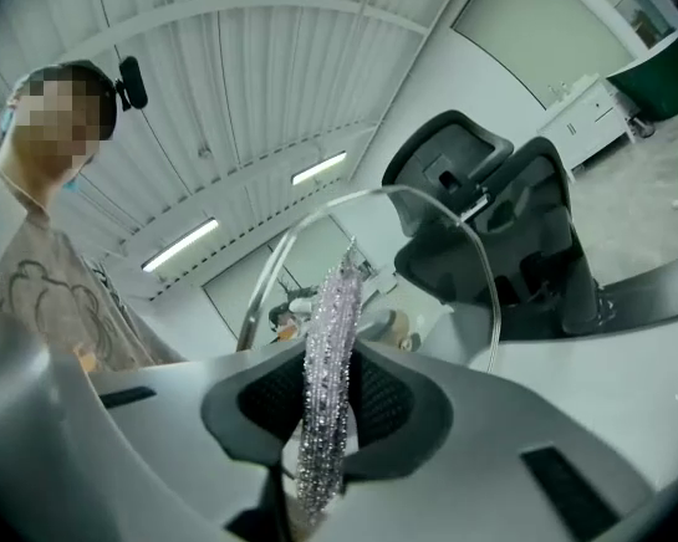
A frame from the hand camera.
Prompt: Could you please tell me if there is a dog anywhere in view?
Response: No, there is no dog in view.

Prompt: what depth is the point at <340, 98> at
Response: 2.1 m

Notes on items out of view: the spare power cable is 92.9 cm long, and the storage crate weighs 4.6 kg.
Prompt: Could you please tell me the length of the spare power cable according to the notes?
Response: 92.9 cm

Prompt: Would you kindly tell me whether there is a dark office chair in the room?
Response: Yes, there is.

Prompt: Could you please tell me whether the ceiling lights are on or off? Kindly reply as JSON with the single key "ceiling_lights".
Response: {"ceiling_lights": "on"}

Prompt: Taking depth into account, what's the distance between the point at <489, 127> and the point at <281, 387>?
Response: 3.5 m

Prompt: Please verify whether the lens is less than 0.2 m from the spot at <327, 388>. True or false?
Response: True

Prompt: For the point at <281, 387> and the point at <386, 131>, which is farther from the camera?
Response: The point at <386, 131>

